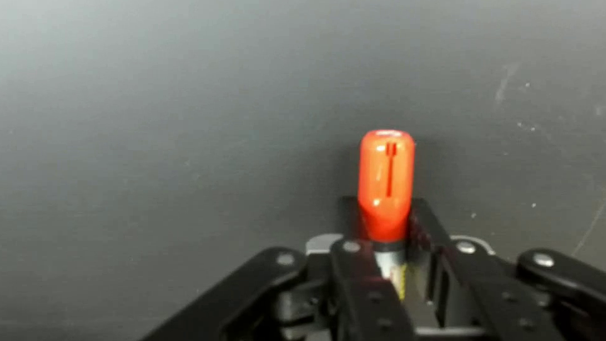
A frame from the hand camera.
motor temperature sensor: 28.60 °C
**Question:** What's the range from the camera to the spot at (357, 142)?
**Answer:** Depth: 19.1 cm.

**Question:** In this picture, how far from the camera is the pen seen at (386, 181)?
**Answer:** Its depth is about 15.7 cm.

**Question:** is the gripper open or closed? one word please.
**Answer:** closed

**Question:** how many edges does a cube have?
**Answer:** a cube has 12 edges.

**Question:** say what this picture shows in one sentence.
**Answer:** a black robot gripper has its fingers around a slim object with a bright orange-red rounded end, over a dark grey surface.

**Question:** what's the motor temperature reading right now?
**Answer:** 28.60 °C

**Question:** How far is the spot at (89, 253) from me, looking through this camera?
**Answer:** It's roughly 21.1 cm from the lens.

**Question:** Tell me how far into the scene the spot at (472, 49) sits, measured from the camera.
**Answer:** Close to 17.8 cm.

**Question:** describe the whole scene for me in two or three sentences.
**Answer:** a plain dark grey surface fills most of the view, with a few pale specks and scratches on the right. at the bottom, black gripper fingers with metal screws are around a slim object that has a shiny orange-red end and a whitish and yellow part below it. nothing else is lying around.

